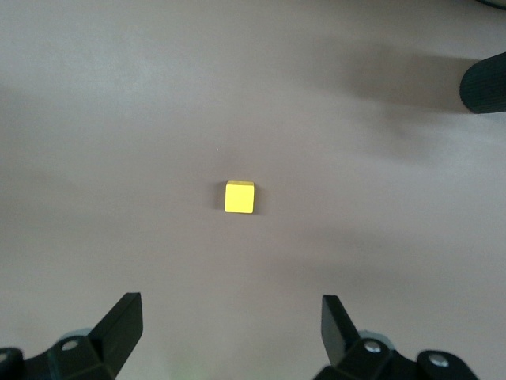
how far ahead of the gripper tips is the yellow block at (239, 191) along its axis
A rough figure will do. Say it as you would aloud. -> Thirty-eight centimetres
